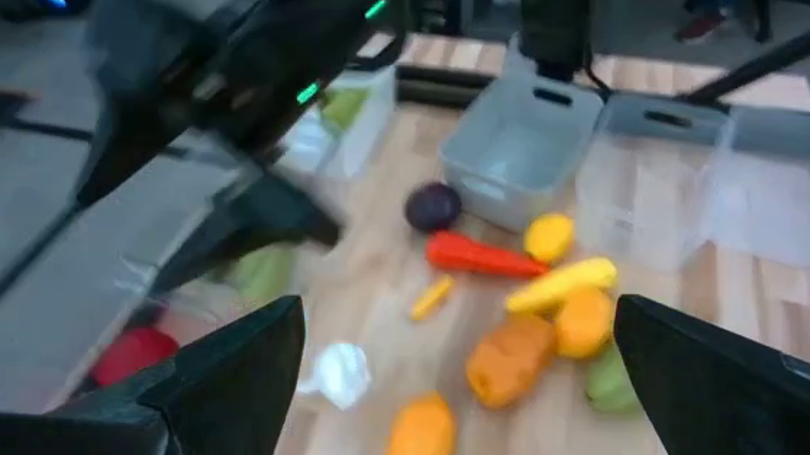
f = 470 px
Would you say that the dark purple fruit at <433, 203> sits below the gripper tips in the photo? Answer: no
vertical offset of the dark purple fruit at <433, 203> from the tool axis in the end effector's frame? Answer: 3.5 in down
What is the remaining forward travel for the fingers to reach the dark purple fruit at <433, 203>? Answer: 16.4 in
